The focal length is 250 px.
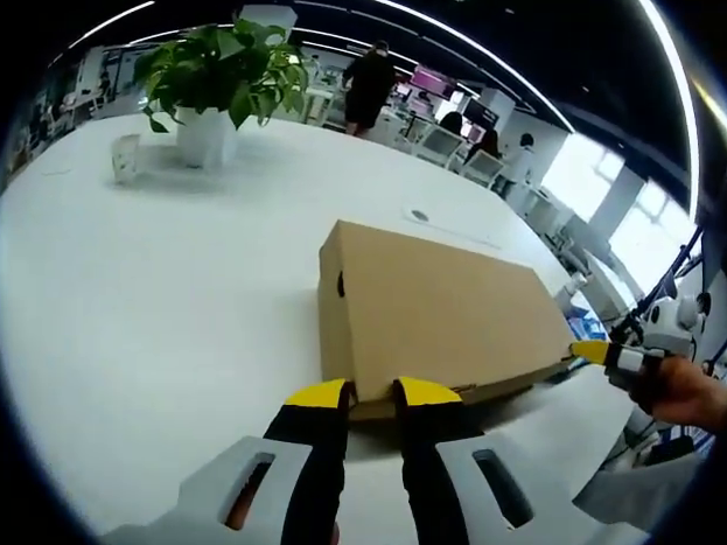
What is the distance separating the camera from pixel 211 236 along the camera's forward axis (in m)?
0.273

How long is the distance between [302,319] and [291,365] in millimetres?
53

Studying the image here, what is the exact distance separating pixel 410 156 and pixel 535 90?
485.1cm

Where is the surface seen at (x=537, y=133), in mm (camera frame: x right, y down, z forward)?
(4269, -3467, 4245)

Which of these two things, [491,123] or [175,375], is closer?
[175,375]

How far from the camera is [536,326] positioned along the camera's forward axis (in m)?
0.196

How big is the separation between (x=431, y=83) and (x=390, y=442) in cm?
362.3

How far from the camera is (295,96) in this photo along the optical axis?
1.296 feet

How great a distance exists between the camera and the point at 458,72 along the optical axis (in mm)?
4597

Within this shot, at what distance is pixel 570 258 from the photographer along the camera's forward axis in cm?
281.6

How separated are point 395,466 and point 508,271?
22.8 cm

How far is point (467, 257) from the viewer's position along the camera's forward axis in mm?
223

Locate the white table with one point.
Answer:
(144,286)

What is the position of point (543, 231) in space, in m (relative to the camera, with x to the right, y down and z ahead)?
(3.350, -0.767, 3.674)

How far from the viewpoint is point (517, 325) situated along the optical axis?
186mm

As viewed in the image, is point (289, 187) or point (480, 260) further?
point (289, 187)

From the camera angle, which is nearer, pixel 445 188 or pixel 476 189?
pixel 445 188

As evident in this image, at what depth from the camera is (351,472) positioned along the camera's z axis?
146mm
